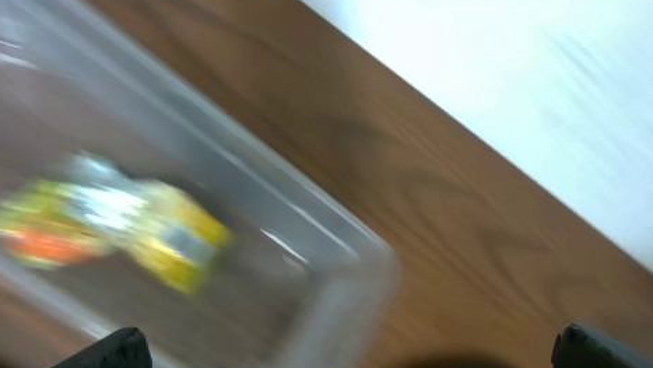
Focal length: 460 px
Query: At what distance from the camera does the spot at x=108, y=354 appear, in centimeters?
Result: Roughly 8.2 centimeters from the viewpoint.
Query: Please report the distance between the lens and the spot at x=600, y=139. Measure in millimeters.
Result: It's roughly 424 millimeters from the lens.
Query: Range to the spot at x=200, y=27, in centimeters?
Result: The spot at x=200, y=27 sits about 40.1 centimeters away.
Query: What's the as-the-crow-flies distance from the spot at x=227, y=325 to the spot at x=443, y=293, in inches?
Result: The distance is about 8.1 inches.
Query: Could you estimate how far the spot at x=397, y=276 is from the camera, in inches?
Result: 16.2 inches or so.
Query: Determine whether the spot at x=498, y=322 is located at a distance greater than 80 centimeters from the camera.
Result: no
